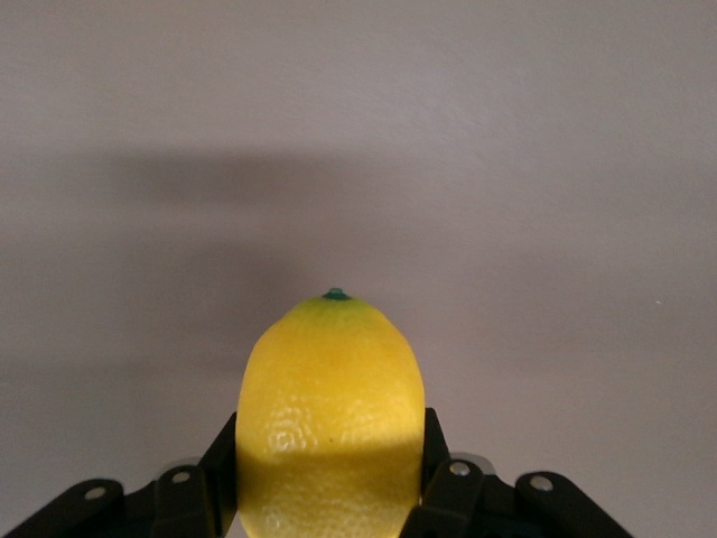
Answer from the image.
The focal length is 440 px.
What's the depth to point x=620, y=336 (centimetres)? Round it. 30 centimetres
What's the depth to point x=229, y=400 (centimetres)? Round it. 30 centimetres
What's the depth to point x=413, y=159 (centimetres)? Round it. 26 centimetres
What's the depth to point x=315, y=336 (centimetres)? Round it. 13 centimetres
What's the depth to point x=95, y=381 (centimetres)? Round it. 29 centimetres
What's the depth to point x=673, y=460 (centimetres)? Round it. 33 centimetres
